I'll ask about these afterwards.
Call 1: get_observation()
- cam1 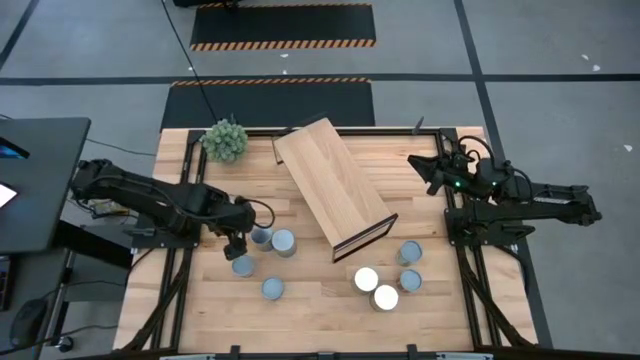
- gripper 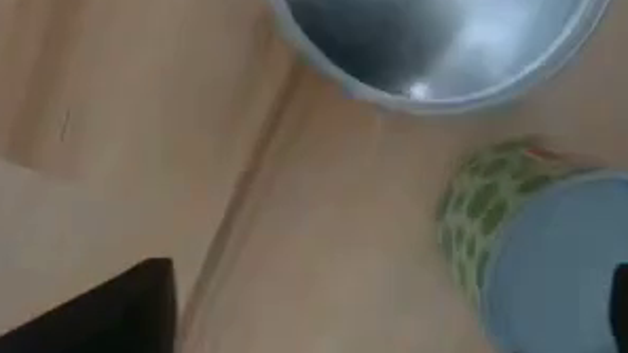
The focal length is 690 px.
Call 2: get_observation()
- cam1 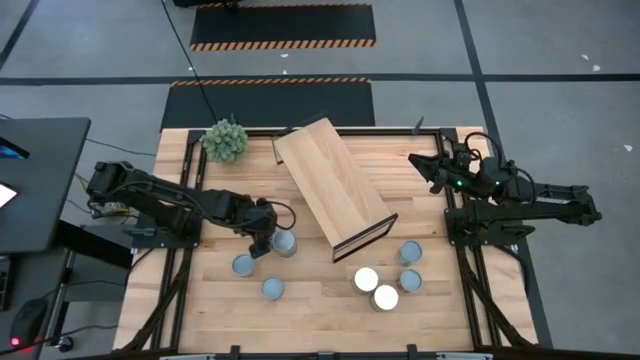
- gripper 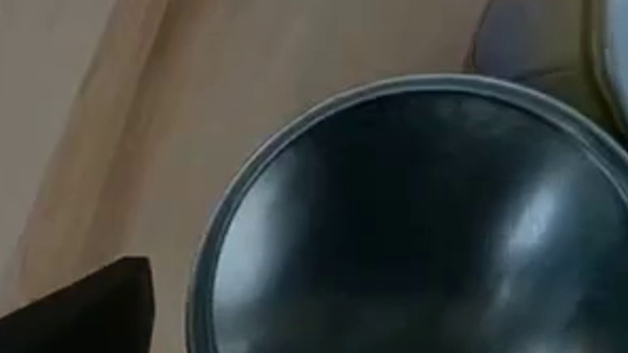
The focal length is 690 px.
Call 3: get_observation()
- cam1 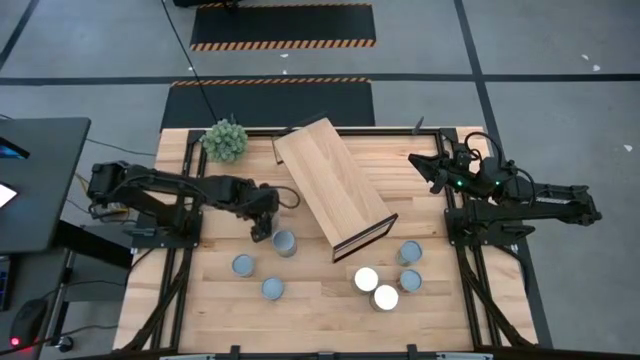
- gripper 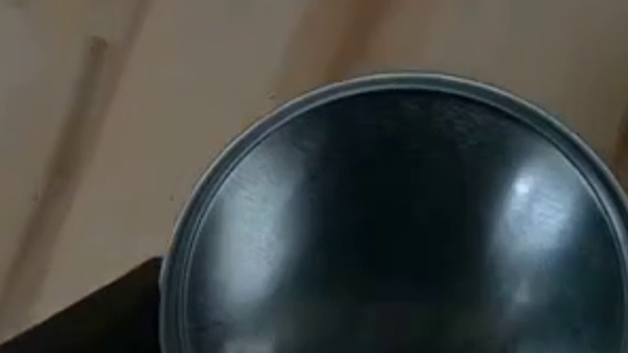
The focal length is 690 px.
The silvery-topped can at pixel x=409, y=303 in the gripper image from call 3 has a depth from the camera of 9.2 centimetres.
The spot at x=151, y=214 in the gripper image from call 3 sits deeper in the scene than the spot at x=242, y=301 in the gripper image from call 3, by 10.5 centimetres.
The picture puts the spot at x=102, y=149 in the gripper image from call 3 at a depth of 20.0 centimetres.
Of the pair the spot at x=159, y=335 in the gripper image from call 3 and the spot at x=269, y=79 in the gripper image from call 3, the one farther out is the spot at x=269, y=79 in the gripper image from call 3.
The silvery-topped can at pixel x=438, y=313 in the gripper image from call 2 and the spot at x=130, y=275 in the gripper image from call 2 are 4.4 centimetres apart.
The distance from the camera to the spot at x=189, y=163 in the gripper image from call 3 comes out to 19.7 centimetres.
